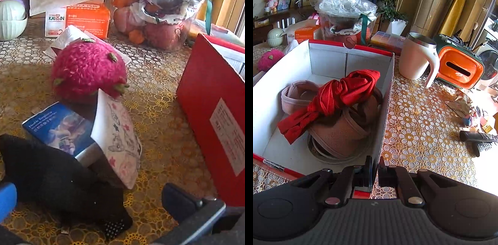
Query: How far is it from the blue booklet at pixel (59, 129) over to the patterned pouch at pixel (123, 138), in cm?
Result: 6.4 centimeters
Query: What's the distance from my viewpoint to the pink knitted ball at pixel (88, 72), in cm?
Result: 24.4 centimeters
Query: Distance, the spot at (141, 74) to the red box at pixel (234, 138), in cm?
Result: 21.8 centimeters
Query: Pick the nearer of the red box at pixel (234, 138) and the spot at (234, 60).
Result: the red box at pixel (234, 138)
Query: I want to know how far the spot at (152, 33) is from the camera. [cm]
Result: 45.7 centimeters
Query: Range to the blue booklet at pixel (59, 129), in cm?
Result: 20.7 centimeters
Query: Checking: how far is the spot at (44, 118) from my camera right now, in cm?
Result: 21.8 centimeters
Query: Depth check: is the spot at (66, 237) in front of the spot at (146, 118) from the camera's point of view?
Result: yes
